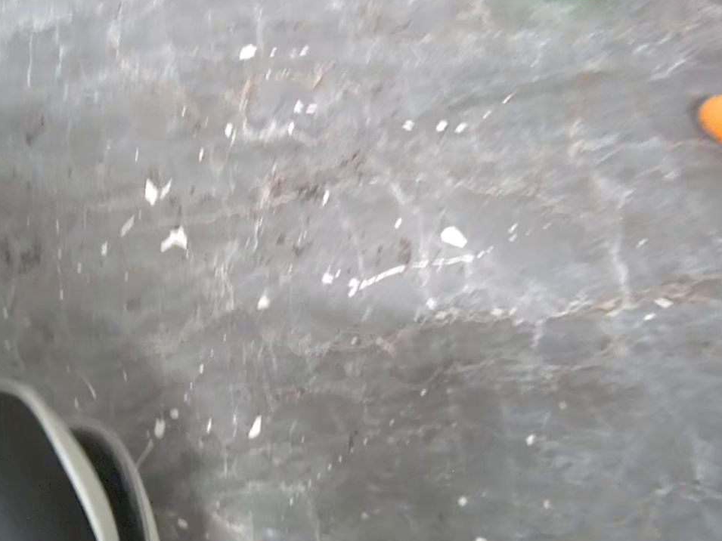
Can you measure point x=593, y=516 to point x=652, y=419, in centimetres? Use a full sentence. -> Taking depth into account, point x=593, y=516 and point x=652, y=419 are 3.8 cm apart.
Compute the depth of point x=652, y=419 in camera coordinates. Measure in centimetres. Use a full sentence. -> The camera is separated from point x=652, y=419 by 18.7 cm.
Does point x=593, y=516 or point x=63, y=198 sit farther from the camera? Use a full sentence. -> Of point x=593, y=516 and point x=63, y=198, the more distant from the viewpoint is point x=63, y=198.
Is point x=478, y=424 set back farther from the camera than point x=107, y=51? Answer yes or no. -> no
